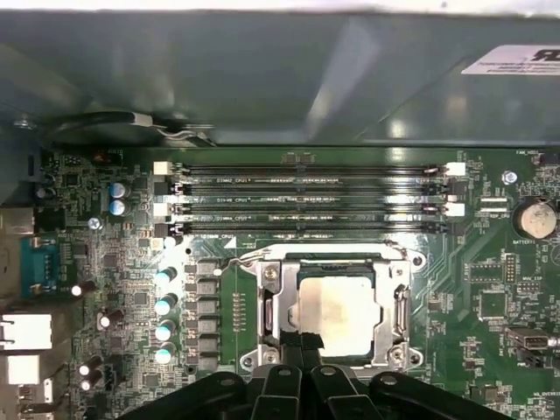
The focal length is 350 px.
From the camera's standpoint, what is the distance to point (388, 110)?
0.126m

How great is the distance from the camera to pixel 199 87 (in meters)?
0.108

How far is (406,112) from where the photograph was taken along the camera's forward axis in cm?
12.9

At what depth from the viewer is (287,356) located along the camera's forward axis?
5.46 inches

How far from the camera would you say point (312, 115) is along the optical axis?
137mm

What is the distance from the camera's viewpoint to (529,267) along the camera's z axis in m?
0.198

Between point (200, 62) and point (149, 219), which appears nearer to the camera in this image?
point (200, 62)

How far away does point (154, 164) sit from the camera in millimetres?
171

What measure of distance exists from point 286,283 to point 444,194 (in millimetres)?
96

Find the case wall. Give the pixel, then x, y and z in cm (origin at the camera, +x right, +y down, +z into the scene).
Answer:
[280,79], at (0.1, -3.9, 9.9)

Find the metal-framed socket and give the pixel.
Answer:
[276,307]

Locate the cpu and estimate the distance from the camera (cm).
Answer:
[340,311], 18.7 cm

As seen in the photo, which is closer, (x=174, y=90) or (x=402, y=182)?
(x=174, y=90)

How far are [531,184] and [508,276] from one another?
54 millimetres

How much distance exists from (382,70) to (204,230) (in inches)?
5.11

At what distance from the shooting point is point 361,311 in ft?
0.616

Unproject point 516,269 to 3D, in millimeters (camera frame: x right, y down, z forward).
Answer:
(137, 32, 197)

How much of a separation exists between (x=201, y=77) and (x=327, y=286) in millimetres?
126

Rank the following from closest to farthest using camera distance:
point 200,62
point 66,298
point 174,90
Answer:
point 200,62 < point 174,90 < point 66,298

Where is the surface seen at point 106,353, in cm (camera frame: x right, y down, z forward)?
(-9.6, 7.7, 19.1)
